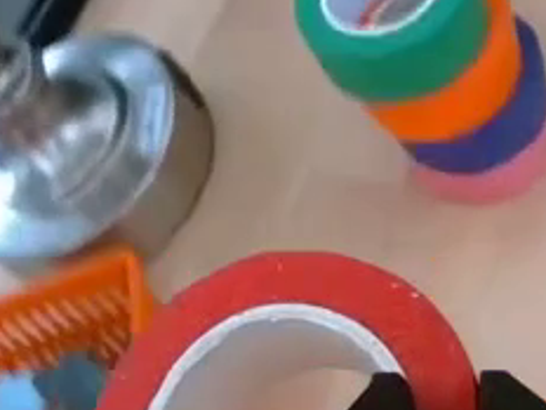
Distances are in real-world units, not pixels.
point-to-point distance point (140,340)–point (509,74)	186 millimeters
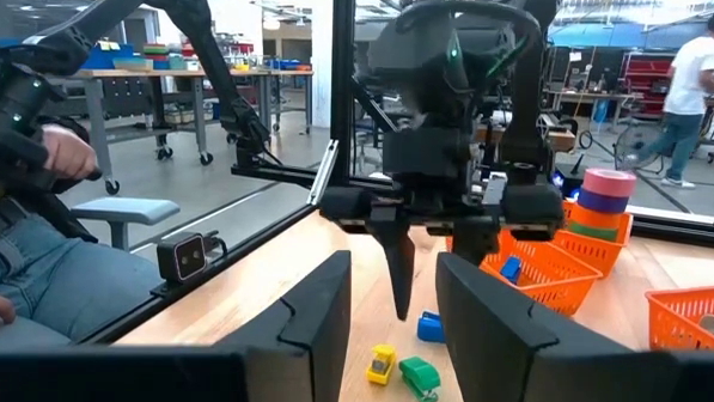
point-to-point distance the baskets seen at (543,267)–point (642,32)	4680 millimeters
